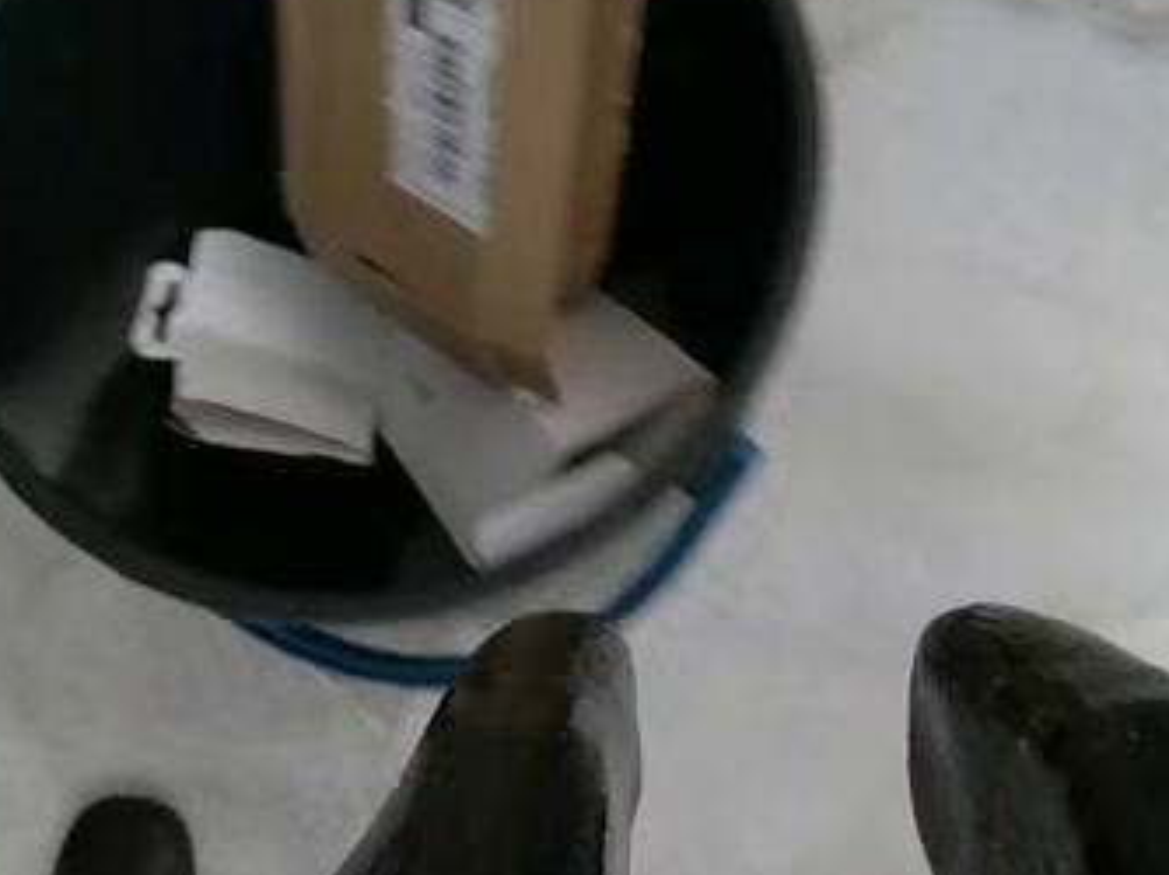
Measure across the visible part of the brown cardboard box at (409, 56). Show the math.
Real size ≈ 12.1 cm
Endpoints: (281, 56), (635, 56)
Size in the image = 635 − 281 = 354 px
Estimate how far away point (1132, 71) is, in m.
0.712
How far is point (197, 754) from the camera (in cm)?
70.7
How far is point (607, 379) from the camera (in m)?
0.511
